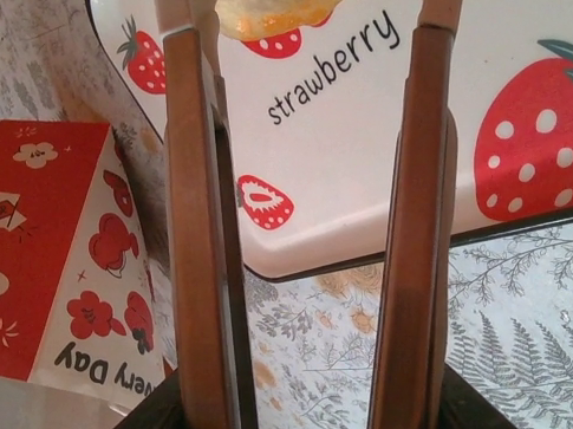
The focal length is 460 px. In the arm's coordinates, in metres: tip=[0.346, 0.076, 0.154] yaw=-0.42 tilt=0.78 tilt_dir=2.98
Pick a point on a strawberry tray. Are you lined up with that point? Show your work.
Strawberry tray: at (564, 82)
Spot straight below the gripper: (554, 137)
Offset right in the picture ~ -0.003 m
Offset up in the picture ~ 0.022 m
Picture right, in the arm's axes = (cos(yaw), sin(yaw)) = (cos(-0.42), sin(-0.42)) = (0.913, -0.408)
Picture up, in the arm's axes = (-sin(yaw), cos(yaw)) = (0.408, 0.913)
Move = offset right * picture right + offset up * picture up = -0.003 * (0.913, -0.408) + 0.022 * (0.408, 0.913) = (0.006, 0.021) m
Goal = tip + move = (0.346, 0.076) + (0.006, 0.021) = (0.352, 0.097) m
Length of the move = sqrt(0.006**2 + 0.021**2) = 0.022 m
Lined up (within 0.02 m)? 0.022 >= 0.02, so no
